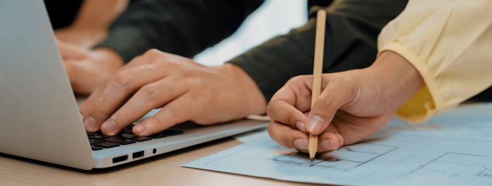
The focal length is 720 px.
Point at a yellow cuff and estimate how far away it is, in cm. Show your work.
Pixel: (422, 97)
Endpoints: (397, 42), (429, 117)
Size in the image = √((429 - 397)² + (117 - 42)²) = 82 px
Real size ≈ 8.9 cm
Distance = focal length · real size / size in the image = 720 · 8.9 / 82 = 78.1 cm
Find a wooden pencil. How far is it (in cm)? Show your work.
Pixel: (317, 73)
Endpoints: (312, 160), (321, 9)
Size in the image = √((321 - 312)² + (160 - 9)²) = 151 px
Real size ≈ 14.2 cm
Distance = focal length · real size / size in the image = 720 · 14.2 / 151 = 67.7 cm
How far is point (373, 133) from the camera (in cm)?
74.1
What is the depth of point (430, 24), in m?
0.729
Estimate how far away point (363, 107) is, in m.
0.699
